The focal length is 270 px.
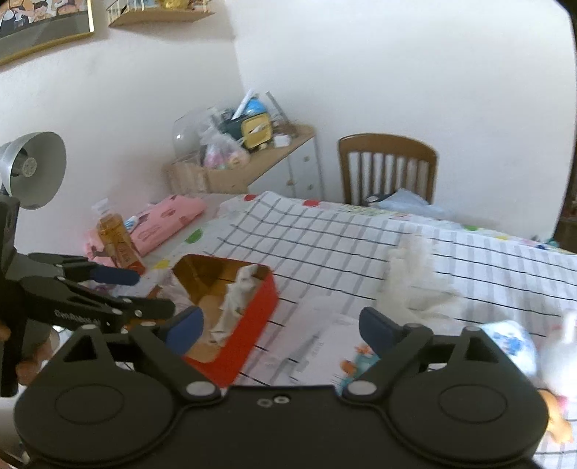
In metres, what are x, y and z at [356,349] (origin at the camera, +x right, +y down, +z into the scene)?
(0.085, 0.141, 0.308)

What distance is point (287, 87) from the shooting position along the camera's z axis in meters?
1.16

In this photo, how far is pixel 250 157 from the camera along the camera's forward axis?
3.321 feet

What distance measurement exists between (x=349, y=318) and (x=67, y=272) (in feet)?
1.12

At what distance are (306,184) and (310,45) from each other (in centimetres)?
64.3

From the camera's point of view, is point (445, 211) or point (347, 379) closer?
point (347, 379)

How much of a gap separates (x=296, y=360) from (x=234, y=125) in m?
0.92

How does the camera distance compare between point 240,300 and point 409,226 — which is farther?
point 409,226

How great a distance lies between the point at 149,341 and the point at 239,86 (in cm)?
138.8

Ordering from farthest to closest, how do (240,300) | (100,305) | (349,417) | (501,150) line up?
1. (501,150)
2. (240,300)
3. (100,305)
4. (349,417)

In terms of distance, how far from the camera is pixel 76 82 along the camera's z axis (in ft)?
1.73

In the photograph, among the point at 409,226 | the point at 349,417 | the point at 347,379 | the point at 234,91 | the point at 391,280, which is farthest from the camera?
the point at 234,91

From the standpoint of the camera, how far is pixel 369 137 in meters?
1.06

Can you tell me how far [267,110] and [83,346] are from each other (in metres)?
1.33

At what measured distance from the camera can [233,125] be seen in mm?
992

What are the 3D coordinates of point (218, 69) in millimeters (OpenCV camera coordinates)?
(-314, -759, 1053)

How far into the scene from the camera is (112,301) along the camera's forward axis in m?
0.16

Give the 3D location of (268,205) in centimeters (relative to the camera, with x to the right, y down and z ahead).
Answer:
(-4.9, -7.2, 66.4)

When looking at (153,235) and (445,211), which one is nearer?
(153,235)

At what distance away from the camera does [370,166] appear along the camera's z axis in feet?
3.79

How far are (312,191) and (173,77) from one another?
801mm

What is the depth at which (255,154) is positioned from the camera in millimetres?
1028

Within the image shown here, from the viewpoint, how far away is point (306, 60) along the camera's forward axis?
104.2 centimetres
